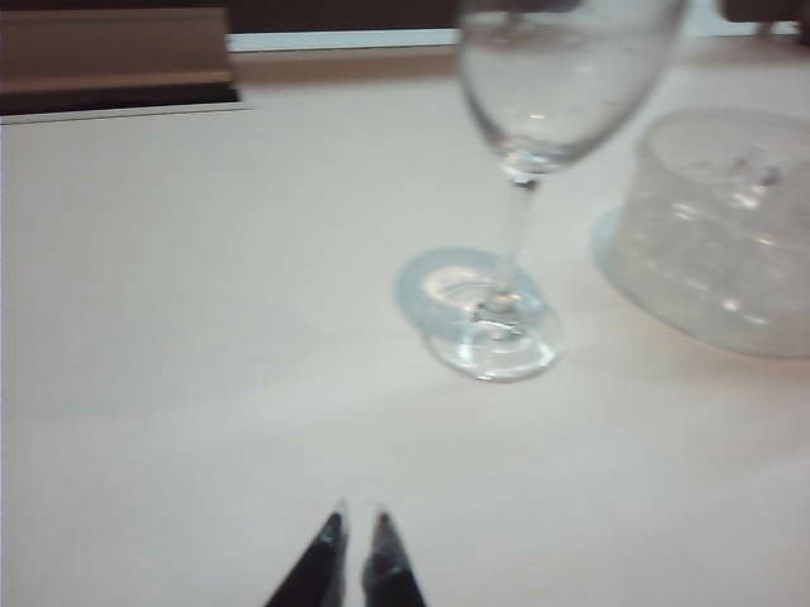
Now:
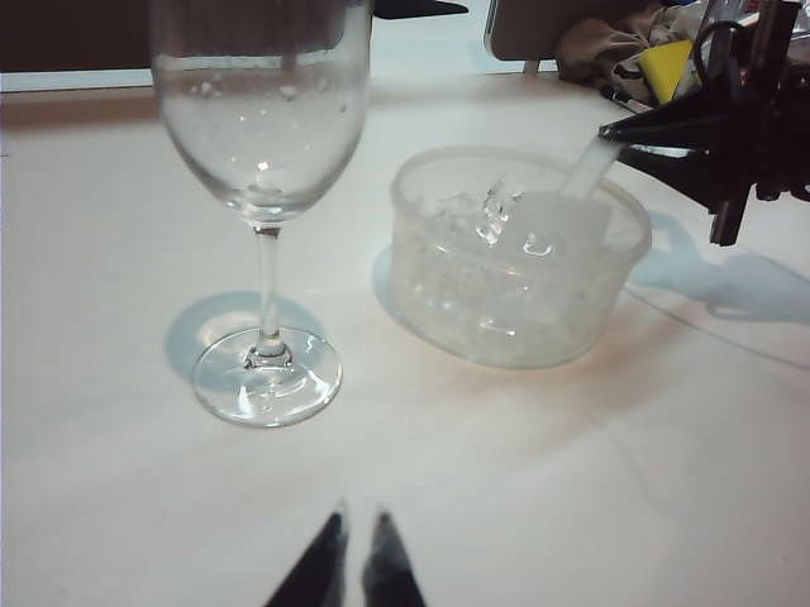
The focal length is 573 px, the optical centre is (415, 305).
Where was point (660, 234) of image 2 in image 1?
out of view
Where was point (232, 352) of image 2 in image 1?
[455, 304]
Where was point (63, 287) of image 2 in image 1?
[309, 230]
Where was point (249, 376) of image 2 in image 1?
[472, 329]
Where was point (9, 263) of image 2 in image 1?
[265, 205]
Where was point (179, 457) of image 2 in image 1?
[413, 393]
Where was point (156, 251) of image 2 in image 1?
[384, 203]
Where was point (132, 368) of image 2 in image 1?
[369, 308]
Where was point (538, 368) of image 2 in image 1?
[781, 359]
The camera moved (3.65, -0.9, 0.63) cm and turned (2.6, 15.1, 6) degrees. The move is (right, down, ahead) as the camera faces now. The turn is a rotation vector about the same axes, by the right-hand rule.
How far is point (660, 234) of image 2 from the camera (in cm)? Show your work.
Same point in image 1: out of view, so can't triangulate
Depth ≈ 49.2 cm
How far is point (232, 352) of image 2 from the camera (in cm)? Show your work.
Same point in image 1: (455, 304)
Lens distortion: small
With the camera's turn undone = (455, 304) rotated by (-2.6, -15.1, -6) degrees = (304, 334)
Shift in x = 304 - 232 = 72 px
Pixels from centre = 304 - 415 = -111 px
Depth = (focal length · move right - pixels from centre · move ahead) / shift = (573 · 3.65 - (-111) · 0.63) / 72 = (2091.45 - (-69.93)) / 72 = 2161.38 / 72 = 30.0 cm
